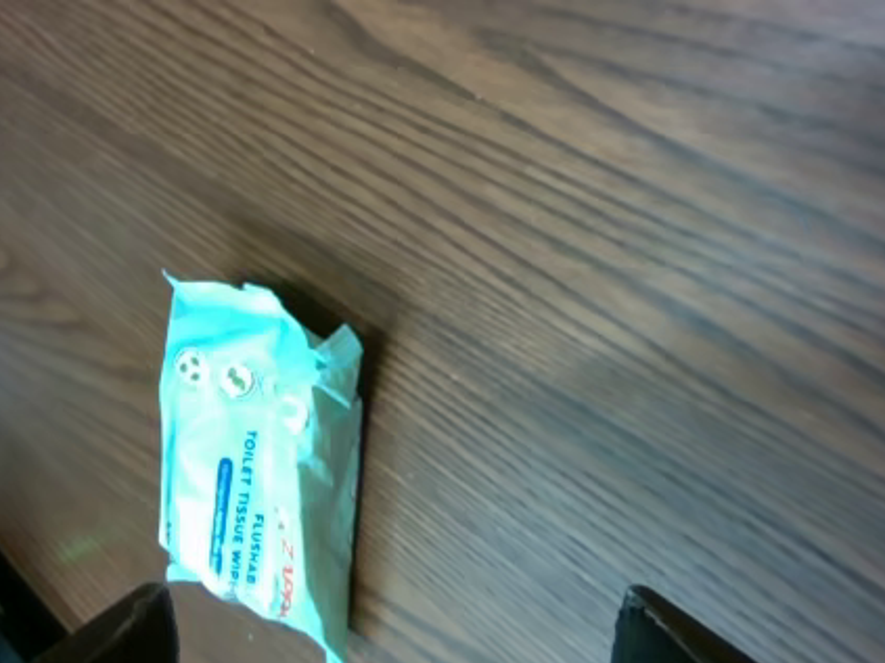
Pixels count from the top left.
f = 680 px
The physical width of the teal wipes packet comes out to 0.064m.
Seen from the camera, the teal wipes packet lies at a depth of 0.208m.
